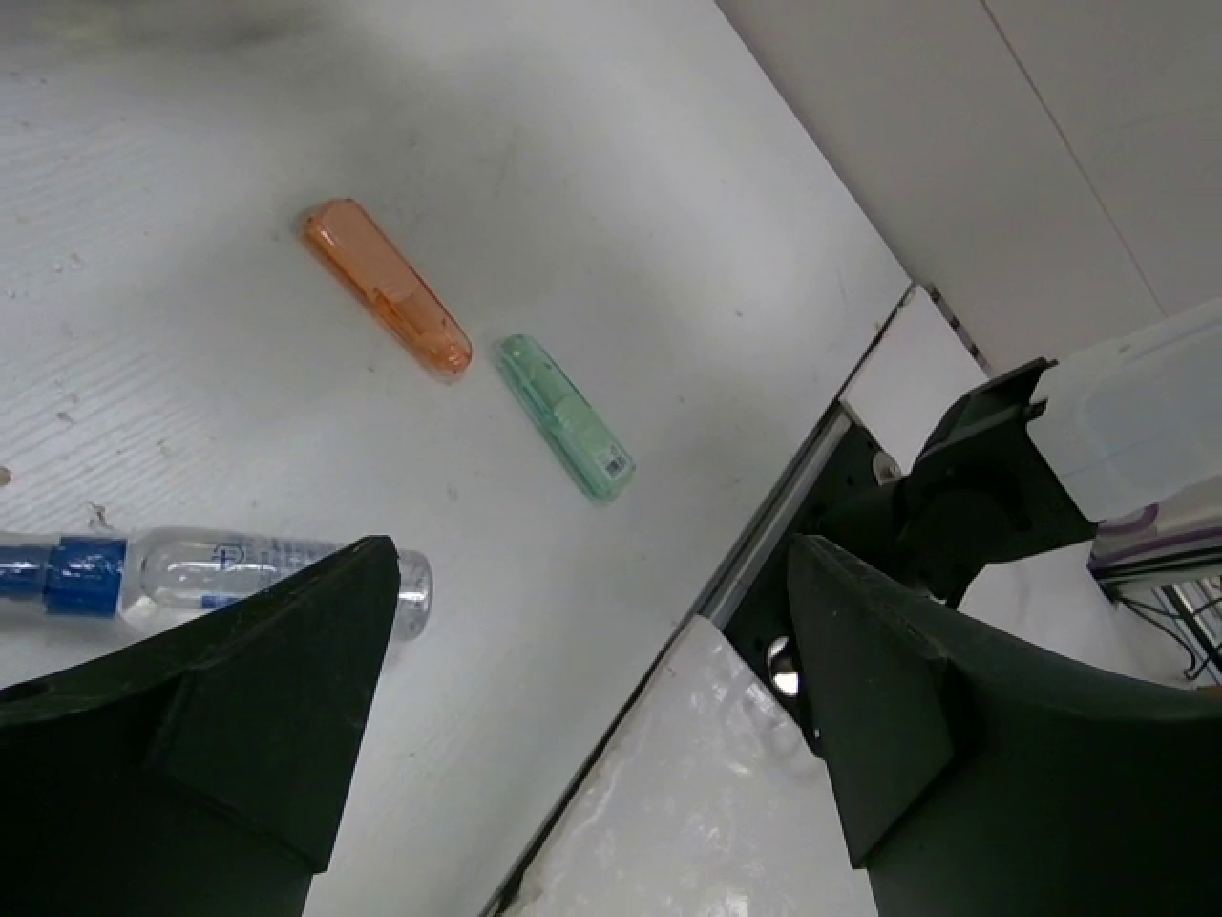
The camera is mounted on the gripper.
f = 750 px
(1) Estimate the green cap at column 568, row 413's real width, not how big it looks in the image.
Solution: 2.7 centimeters
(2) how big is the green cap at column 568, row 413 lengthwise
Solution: 8.9 centimeters
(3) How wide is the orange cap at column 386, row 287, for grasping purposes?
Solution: 2.6 centimeters
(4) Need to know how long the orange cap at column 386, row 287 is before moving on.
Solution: 8.6 centimeters
